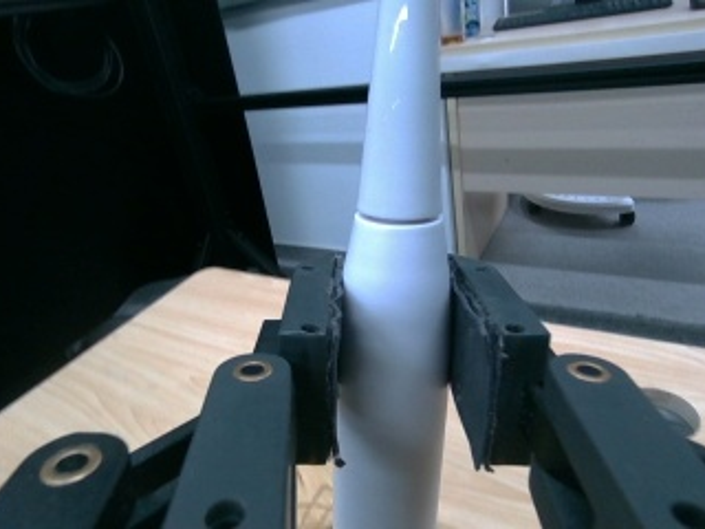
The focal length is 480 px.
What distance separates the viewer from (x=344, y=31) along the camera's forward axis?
4.427 ft

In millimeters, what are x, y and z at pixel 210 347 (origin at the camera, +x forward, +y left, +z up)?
(510, 152, -88)

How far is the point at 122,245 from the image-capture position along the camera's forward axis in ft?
4.719

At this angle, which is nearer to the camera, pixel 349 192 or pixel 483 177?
pixel 483 177

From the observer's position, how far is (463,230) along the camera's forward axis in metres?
1.500

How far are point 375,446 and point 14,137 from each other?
1381 millimetres

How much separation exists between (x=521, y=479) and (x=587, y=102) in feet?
3.605

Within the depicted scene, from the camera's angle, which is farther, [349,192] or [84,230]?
[349,192]

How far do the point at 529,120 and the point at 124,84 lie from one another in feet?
3.714

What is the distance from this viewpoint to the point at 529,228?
5.872 ft

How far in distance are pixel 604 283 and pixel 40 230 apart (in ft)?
5.179

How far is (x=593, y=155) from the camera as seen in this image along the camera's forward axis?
1215 millimetres

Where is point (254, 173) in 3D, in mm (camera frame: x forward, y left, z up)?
(1536, 314, 293)

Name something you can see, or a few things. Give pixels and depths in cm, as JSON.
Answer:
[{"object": "toothbrush", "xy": [391, 320], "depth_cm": 9.0}]

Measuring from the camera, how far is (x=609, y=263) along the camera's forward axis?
150.8cm

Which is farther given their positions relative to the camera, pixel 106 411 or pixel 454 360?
pixel 106 411

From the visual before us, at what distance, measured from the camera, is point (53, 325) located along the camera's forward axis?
130.1 centimetres

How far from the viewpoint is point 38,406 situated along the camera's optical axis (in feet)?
1.549
